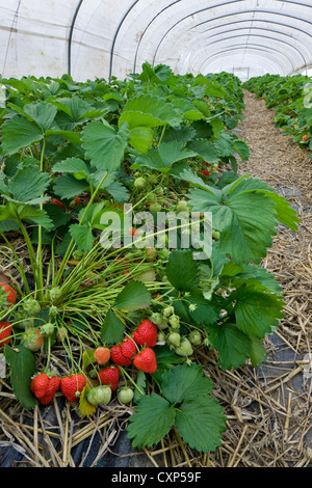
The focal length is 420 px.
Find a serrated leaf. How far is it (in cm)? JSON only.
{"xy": [21, 373], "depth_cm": 51.6}
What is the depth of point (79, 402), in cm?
55.2
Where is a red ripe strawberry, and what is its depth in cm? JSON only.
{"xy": [146, 333], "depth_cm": 57.3}
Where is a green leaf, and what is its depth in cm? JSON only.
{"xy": [239, 220], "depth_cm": 55.5}
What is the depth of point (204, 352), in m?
0.660
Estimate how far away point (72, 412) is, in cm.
55.1
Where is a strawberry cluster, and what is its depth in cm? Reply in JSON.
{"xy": [104, 375], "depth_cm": 55.0}
